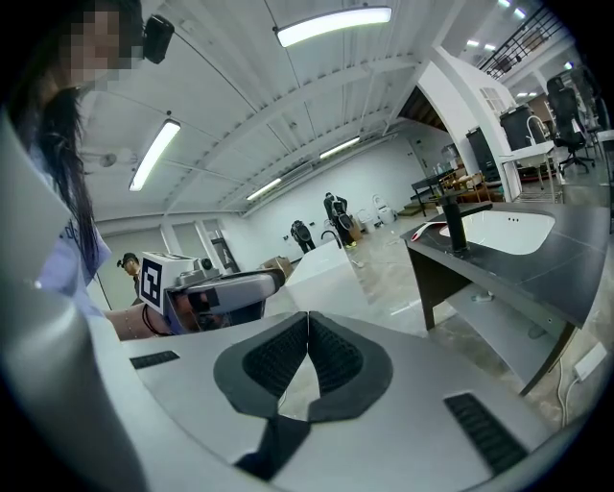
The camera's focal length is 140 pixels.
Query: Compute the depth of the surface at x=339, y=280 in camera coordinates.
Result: The camera is 140.3 cm from the surface at x=339, y=280.
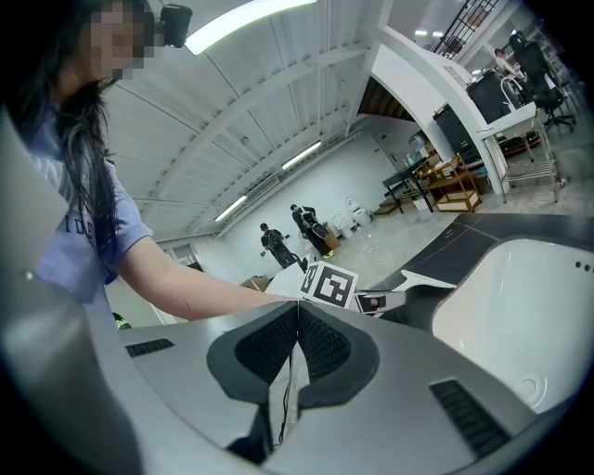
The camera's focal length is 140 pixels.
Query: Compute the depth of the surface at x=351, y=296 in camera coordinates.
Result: The camera is 19.1 cm from the surface at x=351, y=296.
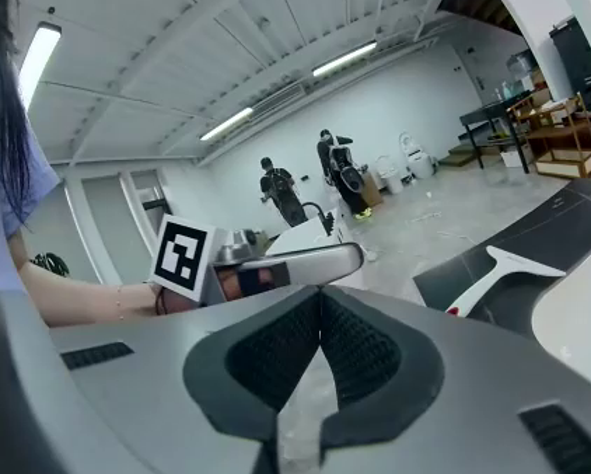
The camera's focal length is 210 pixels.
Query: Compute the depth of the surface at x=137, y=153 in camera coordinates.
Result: The camera is 323.9 cm from the surface at x=137, y=153.
